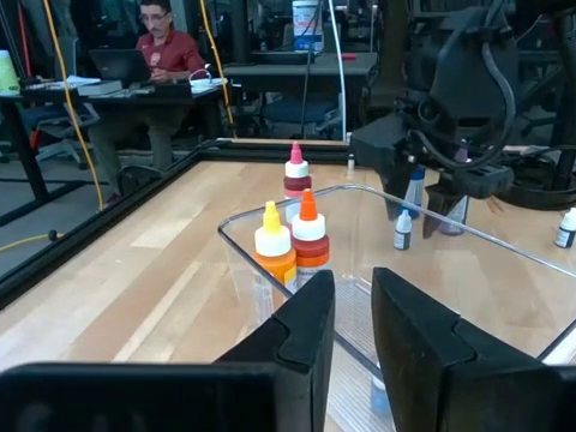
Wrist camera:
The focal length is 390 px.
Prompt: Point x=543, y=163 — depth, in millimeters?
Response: Maybe 597 millimeters.

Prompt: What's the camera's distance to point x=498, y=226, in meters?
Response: Point x=498, y=226 sits about 0.498 meters away.

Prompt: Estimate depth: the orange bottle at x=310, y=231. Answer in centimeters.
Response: The orange bottle at x=310, y=231 sits about 31.6 centimeters away.

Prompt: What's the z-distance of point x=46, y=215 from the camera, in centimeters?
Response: Somewhere near 246.8 centimeters.

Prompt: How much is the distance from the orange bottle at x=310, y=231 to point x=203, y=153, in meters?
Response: Roughly 0.556 meters.

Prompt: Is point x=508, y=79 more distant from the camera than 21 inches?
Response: no

